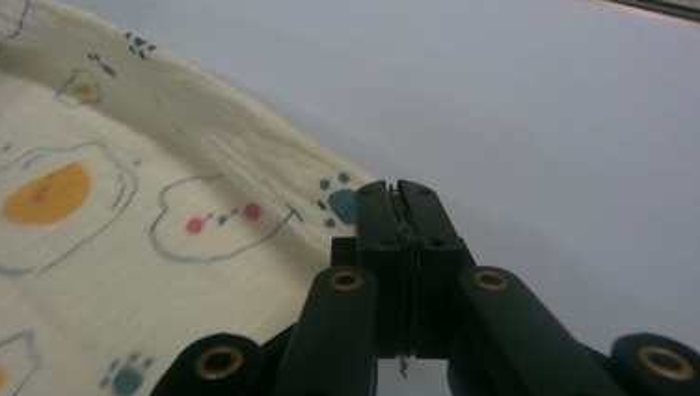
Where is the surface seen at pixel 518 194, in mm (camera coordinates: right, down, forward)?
(73, -2, 172)

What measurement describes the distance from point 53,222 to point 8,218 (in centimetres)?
2.2

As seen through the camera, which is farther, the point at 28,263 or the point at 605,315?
the point at 28,263

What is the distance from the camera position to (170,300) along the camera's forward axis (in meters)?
0.16

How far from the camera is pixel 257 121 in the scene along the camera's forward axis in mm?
170

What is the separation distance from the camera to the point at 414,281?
8.3 centimetres

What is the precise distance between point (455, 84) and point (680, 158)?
0.349 ft

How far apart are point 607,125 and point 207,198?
189mm

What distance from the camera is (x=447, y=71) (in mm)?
218

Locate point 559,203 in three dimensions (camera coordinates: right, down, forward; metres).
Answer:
(0.088, 0.002, 0.168)

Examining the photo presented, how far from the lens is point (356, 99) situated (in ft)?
0.70

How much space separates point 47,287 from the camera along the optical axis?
163mm

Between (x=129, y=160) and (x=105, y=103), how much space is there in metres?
0.05

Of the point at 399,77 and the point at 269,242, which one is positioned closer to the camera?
the point at 269,242

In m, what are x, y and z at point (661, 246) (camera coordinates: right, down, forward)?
(0.121, 0.019, 0.153)

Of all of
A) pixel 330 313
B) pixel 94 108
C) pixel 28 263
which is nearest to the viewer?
pixel 330 313

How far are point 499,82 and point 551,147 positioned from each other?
4.8cm

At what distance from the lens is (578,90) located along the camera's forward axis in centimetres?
20.1

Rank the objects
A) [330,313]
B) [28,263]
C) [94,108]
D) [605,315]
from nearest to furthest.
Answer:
1. [330,313]
2. [605,315]
3. [28,263]
4. [94,108]

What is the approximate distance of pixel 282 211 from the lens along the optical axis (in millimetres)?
168

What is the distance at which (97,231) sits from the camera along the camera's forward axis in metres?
0.18

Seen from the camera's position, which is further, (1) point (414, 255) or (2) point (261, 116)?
(2) point (261, 116)

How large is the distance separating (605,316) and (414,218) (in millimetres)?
100
